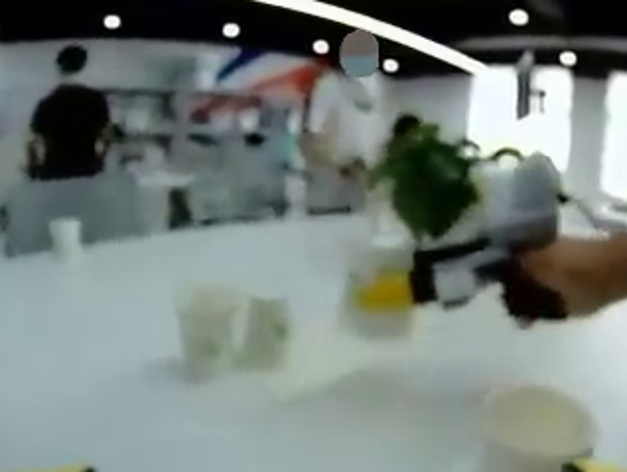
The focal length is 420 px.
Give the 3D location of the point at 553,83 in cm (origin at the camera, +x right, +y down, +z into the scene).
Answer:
(327.0, -222.0, 490.3)

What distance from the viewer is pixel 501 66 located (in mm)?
5478

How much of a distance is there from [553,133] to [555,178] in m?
5.788

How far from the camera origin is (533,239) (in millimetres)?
311

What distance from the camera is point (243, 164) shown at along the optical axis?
2837 millimetres

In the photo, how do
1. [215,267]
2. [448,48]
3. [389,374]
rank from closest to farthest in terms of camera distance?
[389,374]
[215,267]
[448,48]

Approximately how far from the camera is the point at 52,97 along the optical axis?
1973 mm

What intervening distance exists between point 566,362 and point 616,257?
8.96 inches

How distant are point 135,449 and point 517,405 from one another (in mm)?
290

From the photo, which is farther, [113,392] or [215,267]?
[215,267]

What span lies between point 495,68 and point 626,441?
642.3 centimetres

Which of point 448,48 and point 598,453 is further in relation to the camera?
point 448,48

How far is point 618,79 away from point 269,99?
4849mm

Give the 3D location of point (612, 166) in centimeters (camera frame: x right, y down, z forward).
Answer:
(378.1, -102.0, 435.1)

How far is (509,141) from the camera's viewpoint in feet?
18.139

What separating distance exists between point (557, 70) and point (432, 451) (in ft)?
20.108

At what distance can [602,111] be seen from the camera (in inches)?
172.66

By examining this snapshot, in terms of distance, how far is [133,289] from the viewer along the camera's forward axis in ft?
2.191

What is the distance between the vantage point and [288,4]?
385.3cm

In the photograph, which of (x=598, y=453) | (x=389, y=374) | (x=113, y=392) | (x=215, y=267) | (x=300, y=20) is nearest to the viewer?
(x=598, y=453)

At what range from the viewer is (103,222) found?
120.9cm

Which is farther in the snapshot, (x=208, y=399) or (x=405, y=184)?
(x=405, y=184)

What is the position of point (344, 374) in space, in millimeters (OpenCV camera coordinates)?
(33, 146, 431)
